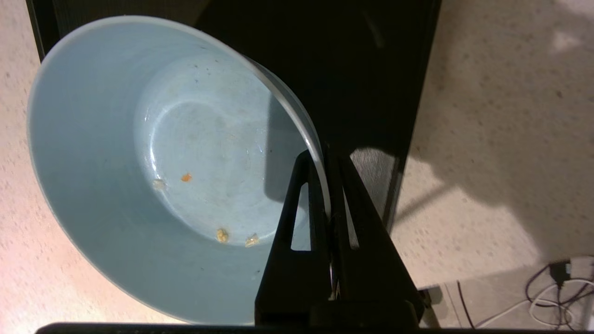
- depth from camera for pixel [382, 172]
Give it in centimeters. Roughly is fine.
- approx. 20 centimeters
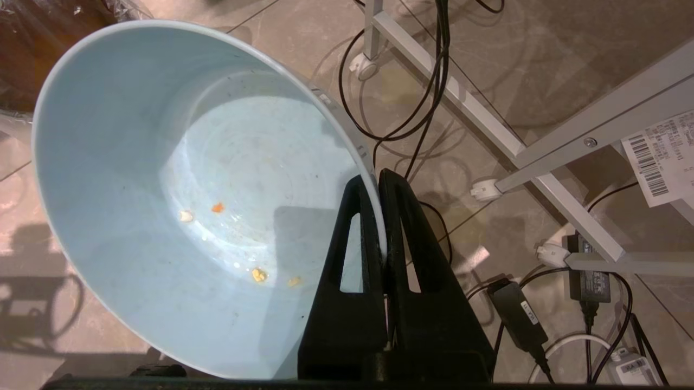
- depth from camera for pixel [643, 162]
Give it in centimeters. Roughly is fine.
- approx. 36 centimeters
